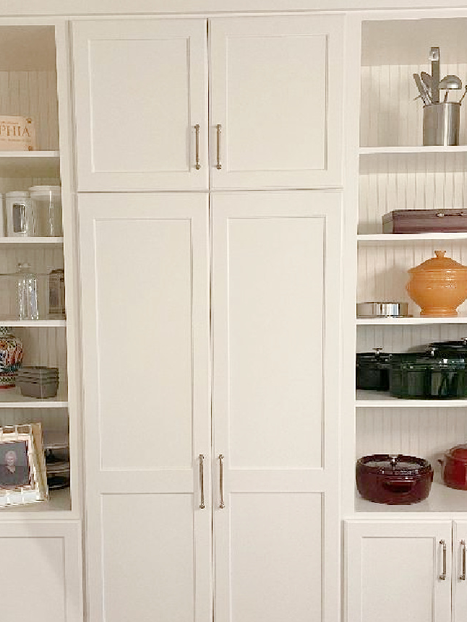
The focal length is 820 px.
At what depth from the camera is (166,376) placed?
2666 mm

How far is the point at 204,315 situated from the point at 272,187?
1.51 ft

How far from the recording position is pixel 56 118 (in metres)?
3.15

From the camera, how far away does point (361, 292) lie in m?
3.17

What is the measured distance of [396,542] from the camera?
2.69 m

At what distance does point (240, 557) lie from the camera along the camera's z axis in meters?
2.67

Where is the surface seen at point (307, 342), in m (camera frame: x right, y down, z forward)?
(0.24, 0.11, 2.67)

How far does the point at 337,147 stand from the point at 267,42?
393mm

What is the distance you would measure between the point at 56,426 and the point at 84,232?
36.5 inches

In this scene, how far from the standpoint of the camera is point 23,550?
2.70 metres

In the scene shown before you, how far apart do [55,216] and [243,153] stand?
683 mm

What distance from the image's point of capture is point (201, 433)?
266 cm

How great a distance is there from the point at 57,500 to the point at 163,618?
0.56m

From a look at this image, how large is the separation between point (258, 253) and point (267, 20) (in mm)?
727

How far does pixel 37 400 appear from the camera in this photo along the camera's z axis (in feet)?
9.09

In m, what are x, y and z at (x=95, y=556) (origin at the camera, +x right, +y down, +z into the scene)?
(-0.46, 0.82, 2.67)

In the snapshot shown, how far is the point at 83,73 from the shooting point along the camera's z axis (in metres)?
2.65

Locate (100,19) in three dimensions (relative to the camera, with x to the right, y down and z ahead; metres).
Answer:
(-0.42, -0.91, 2.65)
